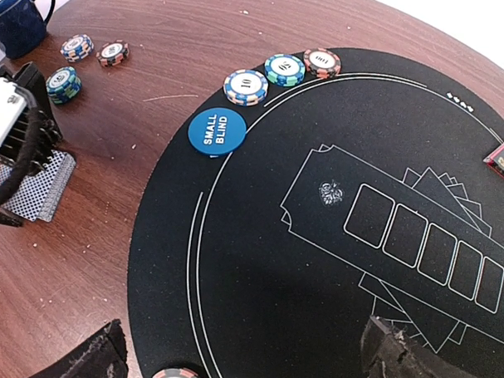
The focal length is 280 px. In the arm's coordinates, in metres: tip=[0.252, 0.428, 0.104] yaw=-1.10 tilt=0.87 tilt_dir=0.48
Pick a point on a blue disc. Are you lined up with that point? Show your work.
Blue disc: pixel (217, 131)
Spot straight below the gripper: (249, 331)
Gap right in the image ≈ -0.023 m
Gap up in the image ≈ 0.153 m
Image right, in the arm's axes = (cos(yaw), sin(yaw)) = (cos(-1.10), sin(-1.10)) = (0.454, -0.891)
Image up, in the arm's axes = (-sin(yaw), cos(yaw)) = (0.891, 0.454)
Move = gap right × image right + gap up × image up = -0.023 × (0.454, -0.891) + 0.153 × (0.891, 0.454) = (0.126, 0.090) m
Goal = tip + move = (0.252, 0.428) + (0.126, 0.090) = (0.378, 0.518) m
Distance to move = √(0.126² + 0.090²) = 0.155 m
Lined up (within 0.02 m)? 0.155 ≥ 0.02, so no
